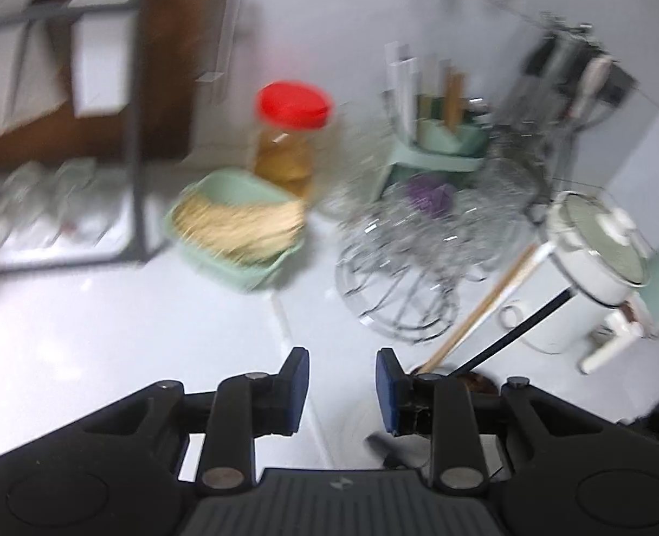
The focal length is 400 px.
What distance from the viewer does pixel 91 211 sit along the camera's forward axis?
1.353ft

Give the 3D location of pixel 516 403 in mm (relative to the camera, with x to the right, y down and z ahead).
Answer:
(42, 31, 82)

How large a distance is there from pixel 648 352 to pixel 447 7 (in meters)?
0.73

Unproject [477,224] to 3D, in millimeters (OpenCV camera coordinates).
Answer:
(189, -56, 493)

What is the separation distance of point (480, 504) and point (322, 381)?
37.3cm

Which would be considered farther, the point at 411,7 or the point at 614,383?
the point at 614,383

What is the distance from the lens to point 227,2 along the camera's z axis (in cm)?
35.9

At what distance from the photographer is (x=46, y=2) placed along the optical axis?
0.20 m

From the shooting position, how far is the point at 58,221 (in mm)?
396

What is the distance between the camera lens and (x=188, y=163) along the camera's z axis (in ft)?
1.81

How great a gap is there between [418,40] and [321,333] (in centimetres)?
41.1

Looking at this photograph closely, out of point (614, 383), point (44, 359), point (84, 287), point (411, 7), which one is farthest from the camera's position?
point (614, 383)

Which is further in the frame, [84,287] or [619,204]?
[619,204]

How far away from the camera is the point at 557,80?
1.628 ft

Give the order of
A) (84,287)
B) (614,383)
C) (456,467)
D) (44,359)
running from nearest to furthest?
(456,467) → (44,359) → (84,287) → (614,383)

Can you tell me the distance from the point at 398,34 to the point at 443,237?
0.28m

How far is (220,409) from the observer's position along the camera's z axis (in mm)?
83

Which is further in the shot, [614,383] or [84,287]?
[614,383]

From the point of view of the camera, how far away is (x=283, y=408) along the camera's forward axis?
0.310 ft

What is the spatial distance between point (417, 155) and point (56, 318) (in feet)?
1.55

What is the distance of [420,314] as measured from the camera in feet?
1.67

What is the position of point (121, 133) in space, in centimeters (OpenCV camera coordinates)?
(-22.4, -14.4, 38.0)

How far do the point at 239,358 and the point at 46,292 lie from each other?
0.23 meters
